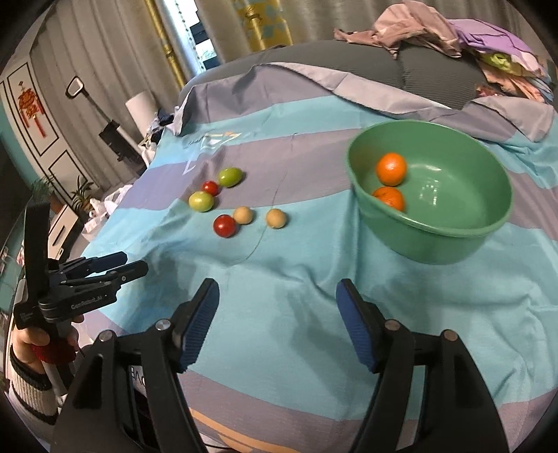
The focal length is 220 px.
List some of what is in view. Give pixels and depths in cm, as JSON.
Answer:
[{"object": "bowl", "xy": [453, 237], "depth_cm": 12.4}]

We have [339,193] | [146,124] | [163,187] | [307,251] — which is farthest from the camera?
[146,124]

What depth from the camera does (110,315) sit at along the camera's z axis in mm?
235

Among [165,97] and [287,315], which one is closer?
[287,315]

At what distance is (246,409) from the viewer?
0.446 feet

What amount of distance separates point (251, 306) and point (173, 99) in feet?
4.550

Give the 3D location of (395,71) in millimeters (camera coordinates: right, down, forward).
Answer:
(308, -420, 395)

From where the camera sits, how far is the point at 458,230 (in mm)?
119

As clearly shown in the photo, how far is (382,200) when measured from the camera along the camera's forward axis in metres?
0.214

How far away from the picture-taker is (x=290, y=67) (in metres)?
0.452

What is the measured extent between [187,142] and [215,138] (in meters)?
0.118

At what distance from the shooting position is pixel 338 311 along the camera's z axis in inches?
6.07

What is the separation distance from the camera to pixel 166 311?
222 millimetres

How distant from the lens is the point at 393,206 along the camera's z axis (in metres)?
0.207

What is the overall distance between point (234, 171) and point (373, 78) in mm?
445

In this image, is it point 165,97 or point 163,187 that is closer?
point 163,187

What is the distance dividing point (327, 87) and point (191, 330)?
576mm

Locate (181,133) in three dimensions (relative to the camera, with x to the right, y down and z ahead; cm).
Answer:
(-33.4, -32.3, 62.2)
